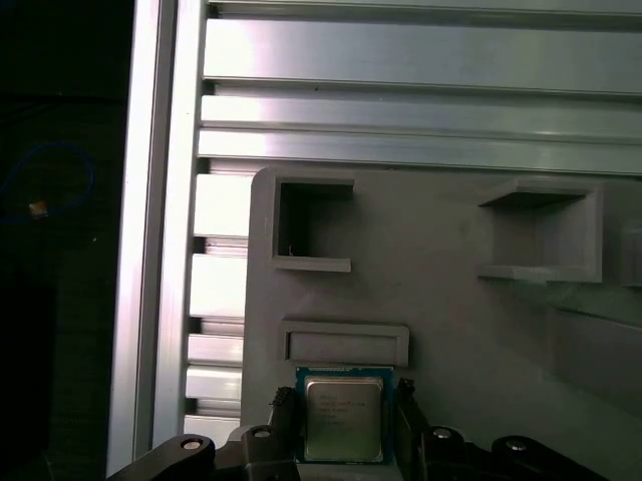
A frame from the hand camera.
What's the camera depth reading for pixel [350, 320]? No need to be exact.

It's roughly 0.19 m from the lens.

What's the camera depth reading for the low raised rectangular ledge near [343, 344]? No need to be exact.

It's roughly 0.18 m from the lens.

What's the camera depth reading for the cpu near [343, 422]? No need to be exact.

It's roughly 0.14 m from the lens.

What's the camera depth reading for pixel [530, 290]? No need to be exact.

It's roughly 0.19 m from the lens.

